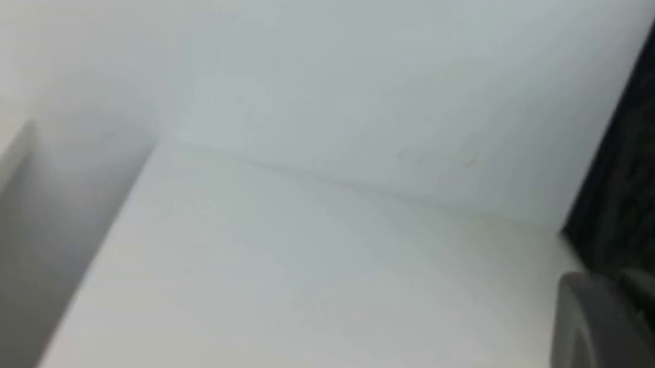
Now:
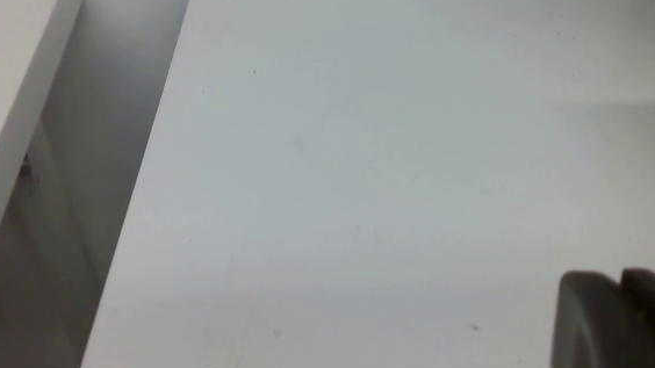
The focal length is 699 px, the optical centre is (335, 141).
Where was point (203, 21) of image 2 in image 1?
[144, 205]
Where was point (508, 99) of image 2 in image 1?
[421, 352]
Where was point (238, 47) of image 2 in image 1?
[173, 239]
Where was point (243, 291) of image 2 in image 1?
out of view
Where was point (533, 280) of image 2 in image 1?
out of view
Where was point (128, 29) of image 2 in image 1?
[62, 189]
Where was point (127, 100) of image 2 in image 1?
[36, 257]
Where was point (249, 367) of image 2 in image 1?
out of view
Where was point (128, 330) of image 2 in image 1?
out of view
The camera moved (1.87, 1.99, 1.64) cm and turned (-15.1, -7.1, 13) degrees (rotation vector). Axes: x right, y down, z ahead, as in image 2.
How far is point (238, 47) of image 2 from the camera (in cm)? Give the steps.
In image 1: (173, 239)
Lens distortion: small
Without the rotation = (173, 239) rotated by (15.1, 7.1, -13) degrees = (268, 78)
Shift in y = 78 - 47 = 31 px
Pixels from centre = 78 - 141 = -63 px
Depth = (focal length · move down - pixels from centre · move ahead) / shift = (699 · 1.99 - (-63) · 1.64) / 31 = (1391.01 - (-103.32)) / 31 = 1494.33 / 31 = 48.2 cm
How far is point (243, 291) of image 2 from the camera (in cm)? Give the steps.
In image 1: out of view, so can't triangulate
Depth by eye ≈ 31.8 cm
